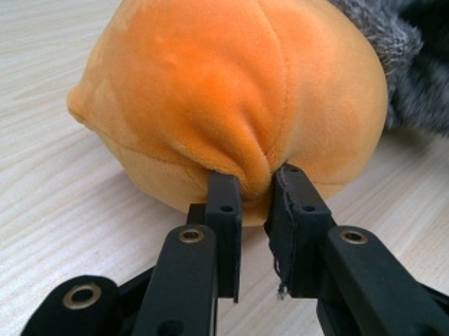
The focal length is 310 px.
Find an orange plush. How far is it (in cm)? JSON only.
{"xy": [230, 87], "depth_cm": 9.2}
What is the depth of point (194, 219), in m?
0.087
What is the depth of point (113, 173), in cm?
18.6
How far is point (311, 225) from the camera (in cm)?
7.6
